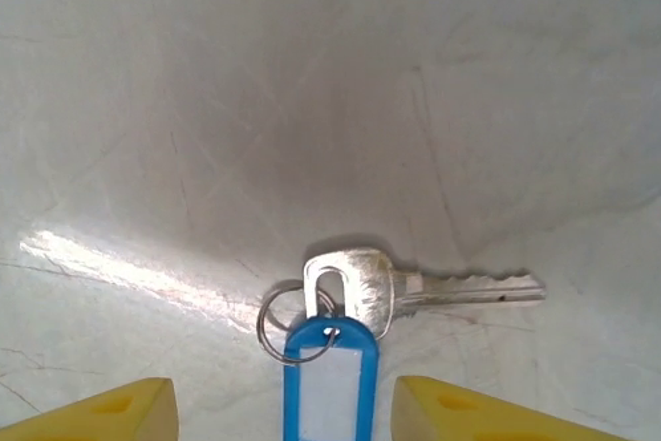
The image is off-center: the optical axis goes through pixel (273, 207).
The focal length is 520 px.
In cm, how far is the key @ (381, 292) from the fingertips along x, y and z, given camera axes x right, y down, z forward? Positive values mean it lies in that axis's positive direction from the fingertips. (2.3, -1.6, 2.6)
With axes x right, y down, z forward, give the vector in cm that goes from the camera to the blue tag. (1.4, 4.5, 12.9)
